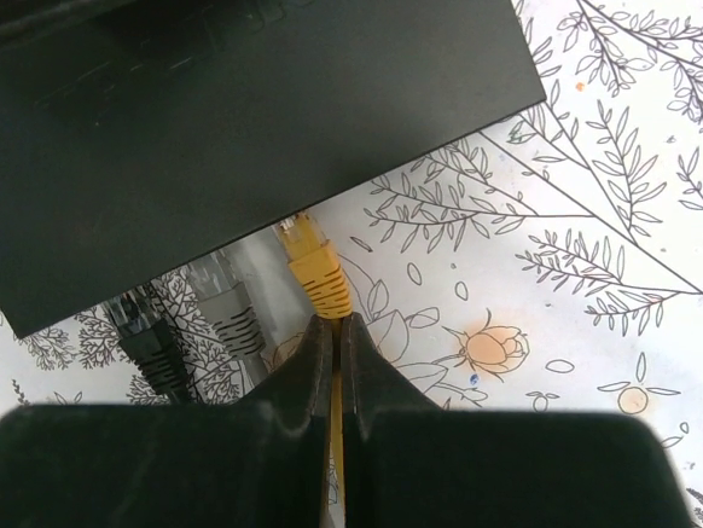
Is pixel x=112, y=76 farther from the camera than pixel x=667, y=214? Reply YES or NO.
NO
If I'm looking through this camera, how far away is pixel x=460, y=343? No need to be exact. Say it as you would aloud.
fifteen centimetres
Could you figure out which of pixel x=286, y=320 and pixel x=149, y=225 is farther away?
pixel x=286, y=320
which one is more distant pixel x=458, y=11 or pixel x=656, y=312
pixel x=656, y=312
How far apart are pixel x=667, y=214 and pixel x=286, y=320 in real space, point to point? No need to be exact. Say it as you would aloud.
twelve centimetres
